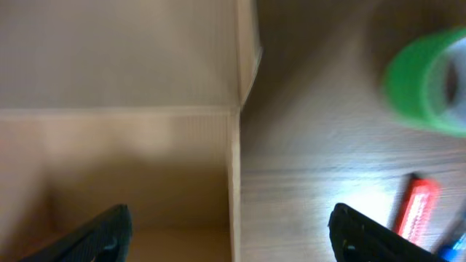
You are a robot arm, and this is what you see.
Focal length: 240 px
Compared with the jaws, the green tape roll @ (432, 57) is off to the right.
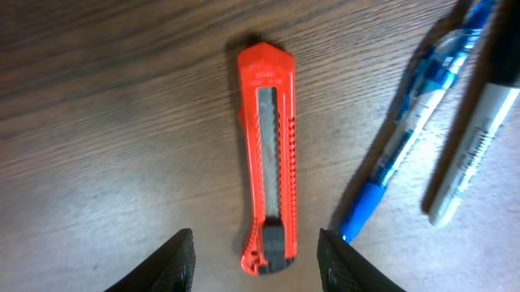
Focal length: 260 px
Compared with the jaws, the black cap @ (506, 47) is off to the right.
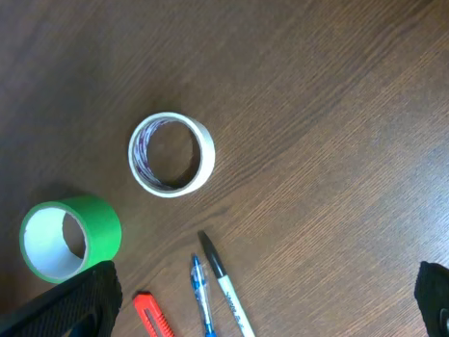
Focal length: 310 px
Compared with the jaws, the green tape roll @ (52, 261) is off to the left.
